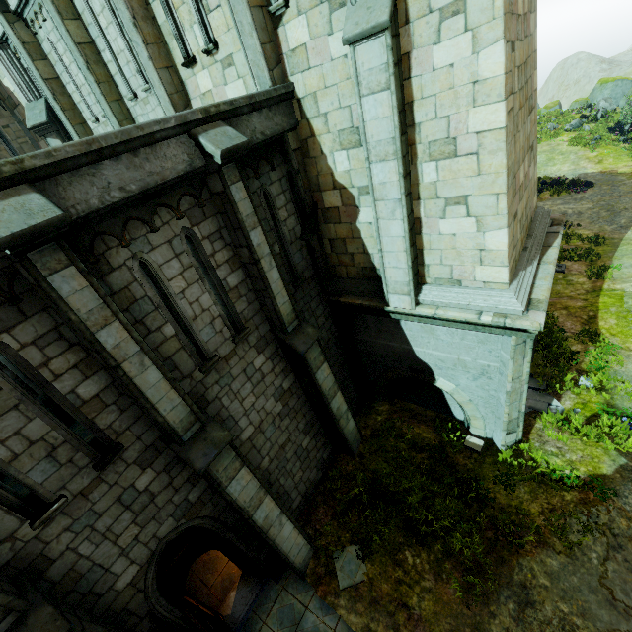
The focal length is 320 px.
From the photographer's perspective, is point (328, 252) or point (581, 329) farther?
point (581, 329)

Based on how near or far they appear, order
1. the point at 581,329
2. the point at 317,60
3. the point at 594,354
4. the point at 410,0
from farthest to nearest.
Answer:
the point at 581,329 → the point at 594,354 → the point at 317,60 → the point at 410,0

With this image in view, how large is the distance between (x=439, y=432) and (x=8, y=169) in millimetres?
10888

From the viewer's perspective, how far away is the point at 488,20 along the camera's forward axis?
4723 mm

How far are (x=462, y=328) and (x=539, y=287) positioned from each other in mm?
1838

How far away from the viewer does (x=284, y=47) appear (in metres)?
6.62

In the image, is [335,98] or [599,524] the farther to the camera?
[599,524]

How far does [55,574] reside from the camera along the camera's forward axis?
16.0 ft

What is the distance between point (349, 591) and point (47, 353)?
27.7 ft

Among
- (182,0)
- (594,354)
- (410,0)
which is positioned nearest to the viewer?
(410,0)

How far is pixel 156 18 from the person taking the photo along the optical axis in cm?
791

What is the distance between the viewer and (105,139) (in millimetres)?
4340

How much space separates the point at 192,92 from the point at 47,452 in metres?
9.11

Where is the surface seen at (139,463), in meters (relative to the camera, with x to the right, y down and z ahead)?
(-3.19, 2.67, 5.71)

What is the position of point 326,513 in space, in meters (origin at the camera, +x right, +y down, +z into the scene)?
(0.30, 5.74, 9.21)

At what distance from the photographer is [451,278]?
7266mm

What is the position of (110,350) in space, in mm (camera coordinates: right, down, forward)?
(-3039, 503, 4664)

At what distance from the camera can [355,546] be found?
8.28 metres

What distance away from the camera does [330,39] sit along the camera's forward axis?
607 centimetres

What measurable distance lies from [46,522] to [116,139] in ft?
18.8

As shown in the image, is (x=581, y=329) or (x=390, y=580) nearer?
(x=390, y=580)

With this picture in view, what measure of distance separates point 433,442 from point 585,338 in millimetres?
7167

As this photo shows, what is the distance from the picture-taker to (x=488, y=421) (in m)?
9.12
